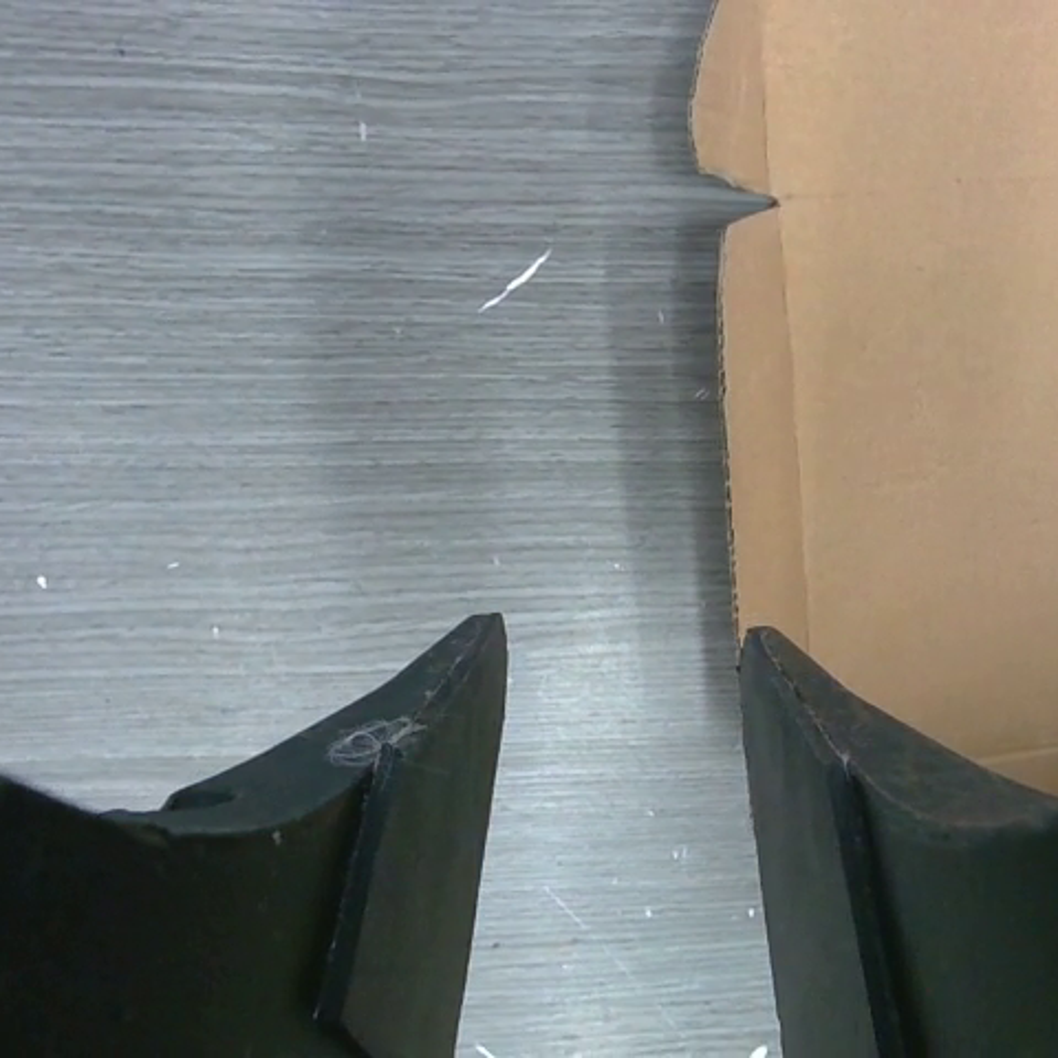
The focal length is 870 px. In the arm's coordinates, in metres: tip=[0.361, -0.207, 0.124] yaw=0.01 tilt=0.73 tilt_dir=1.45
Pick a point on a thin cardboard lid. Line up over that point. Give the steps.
Thin cardboard lid: at (1026, 309)
Going straight down, the gripper lands at: (576, 533)
Error right in the picture ≈ 0.134 m
Error up in the picture ≈ 0.068 m
Picture right, in the arm's axes = (cos(yaw), sin(yaw)) = (cos(0.01), sin(0.01)) = (1.000, 0.010)
Picture up, in the arm's axes = (-sin(yaw), cos(yaw)) = (-0.010, 1.000)
Move = error right × picture right + error up × picture up = 0.134 × (1.000, 0.010) + 0.068 × (-0.010, 1.000) = (0.133, 0.069) m
New position = tip + move = (0.361, -0.207) + (0.133, 0.069) = (0.494, -0.138) m
Length of the move = √(0.133² + 0.069²) = 0.150 m
Lined up before the move (within 0.02 m)? 0.150 ≥ 0.02, so no
